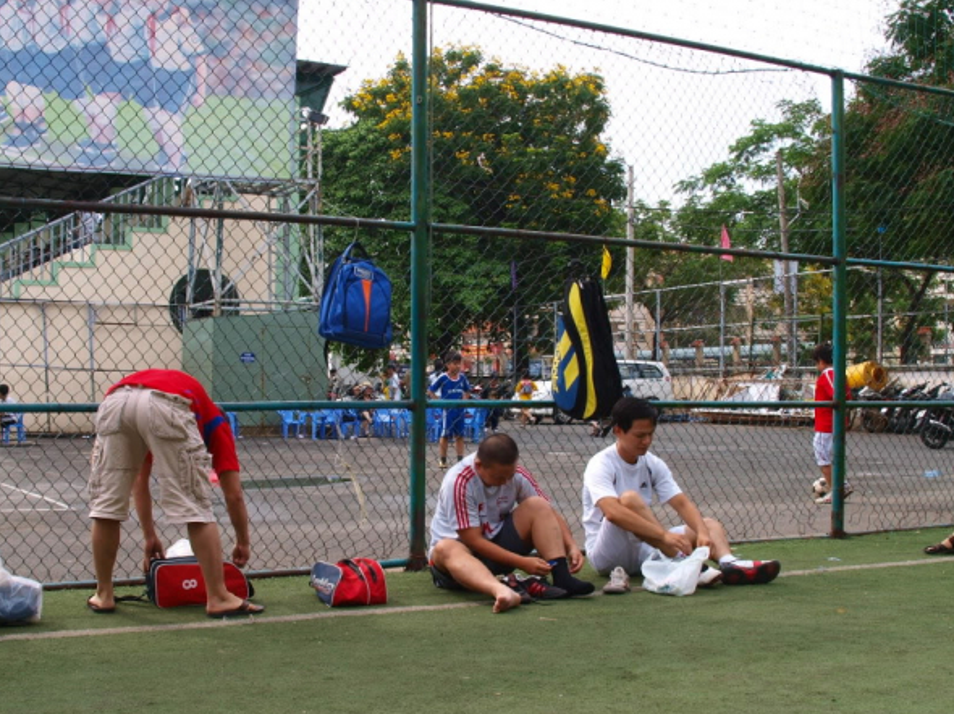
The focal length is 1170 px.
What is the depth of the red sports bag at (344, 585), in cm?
546.1
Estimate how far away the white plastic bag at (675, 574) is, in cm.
575.8
